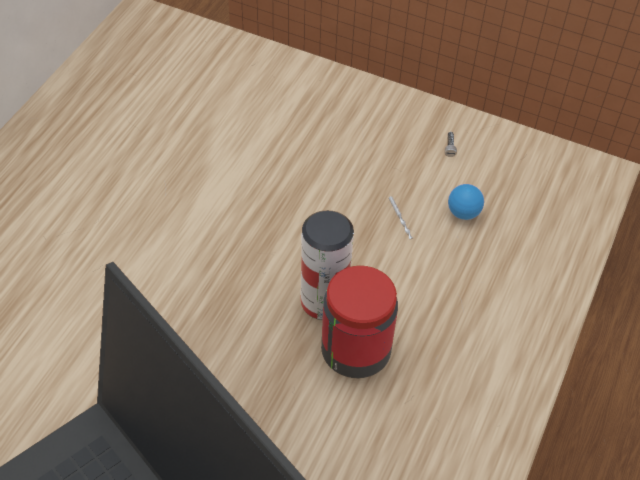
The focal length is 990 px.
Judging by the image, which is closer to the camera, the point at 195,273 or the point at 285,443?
the point at 285,443

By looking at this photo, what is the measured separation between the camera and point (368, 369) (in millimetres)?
1035

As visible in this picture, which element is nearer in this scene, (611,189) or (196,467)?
(196,467)

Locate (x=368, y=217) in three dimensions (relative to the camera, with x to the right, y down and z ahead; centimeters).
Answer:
(5.8, -2.7, 118.9)

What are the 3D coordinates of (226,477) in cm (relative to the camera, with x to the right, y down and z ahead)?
(-8.0, 20.2, 84.4)

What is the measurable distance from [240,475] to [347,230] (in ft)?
0.951

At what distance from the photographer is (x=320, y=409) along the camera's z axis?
1.029 m

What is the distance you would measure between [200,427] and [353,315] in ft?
0.662

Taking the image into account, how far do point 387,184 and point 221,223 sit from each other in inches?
8.30

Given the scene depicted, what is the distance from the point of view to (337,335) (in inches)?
39.16

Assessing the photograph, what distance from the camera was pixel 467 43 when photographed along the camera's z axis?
5.383 ft

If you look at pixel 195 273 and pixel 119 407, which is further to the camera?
pixel 195 273

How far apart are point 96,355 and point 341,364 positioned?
0.865 ft

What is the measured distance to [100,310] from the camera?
1.097m

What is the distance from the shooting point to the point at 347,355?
3.325 feet

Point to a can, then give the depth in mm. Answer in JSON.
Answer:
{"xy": [323, 256], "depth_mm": 1001}

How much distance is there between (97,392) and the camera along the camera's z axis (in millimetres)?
1004

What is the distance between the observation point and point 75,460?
3.193 ft

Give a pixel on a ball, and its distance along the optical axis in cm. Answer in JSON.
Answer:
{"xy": [466, 201], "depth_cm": 115.9}
